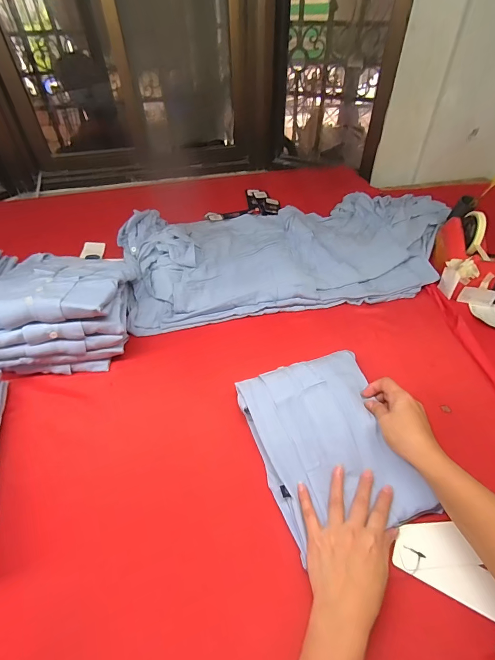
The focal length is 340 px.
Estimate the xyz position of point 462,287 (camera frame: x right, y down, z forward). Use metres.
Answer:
(0.421, -0.083, 0.659)

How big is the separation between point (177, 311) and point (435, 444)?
1.522 ft

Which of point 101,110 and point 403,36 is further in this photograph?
point 101,110

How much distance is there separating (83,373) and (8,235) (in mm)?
545

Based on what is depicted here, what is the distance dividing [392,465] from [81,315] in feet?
1.56

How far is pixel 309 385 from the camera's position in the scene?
490 mm

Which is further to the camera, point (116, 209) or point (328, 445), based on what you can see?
point (116, 209)

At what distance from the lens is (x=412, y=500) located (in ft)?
1.36

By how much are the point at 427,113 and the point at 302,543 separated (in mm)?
1121

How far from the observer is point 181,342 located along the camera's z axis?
62.6 cm

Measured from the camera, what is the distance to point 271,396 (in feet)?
1.58

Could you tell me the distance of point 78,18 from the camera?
1207 mm

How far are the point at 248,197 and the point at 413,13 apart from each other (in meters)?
0.61

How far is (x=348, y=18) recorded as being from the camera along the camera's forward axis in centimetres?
114.5

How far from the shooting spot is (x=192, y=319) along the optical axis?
64.1cm

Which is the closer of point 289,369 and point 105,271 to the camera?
point 289,369

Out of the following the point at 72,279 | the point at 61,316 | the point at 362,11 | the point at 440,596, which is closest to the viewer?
the point at 440,596

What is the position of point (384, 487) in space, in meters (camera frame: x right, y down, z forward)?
(0.176, 0.202, 0.431)

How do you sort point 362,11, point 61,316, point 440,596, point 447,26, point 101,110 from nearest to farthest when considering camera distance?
1. point 440,596
2. point 61,316
3. point 447,26
4. point 362,11
5. point 101,110

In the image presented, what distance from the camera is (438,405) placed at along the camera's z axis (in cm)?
54.8

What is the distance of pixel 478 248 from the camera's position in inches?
26.23

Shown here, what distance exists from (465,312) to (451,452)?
0.907ft

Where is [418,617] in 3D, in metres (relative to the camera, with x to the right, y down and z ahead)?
(0.179, 0.301, 0.352)
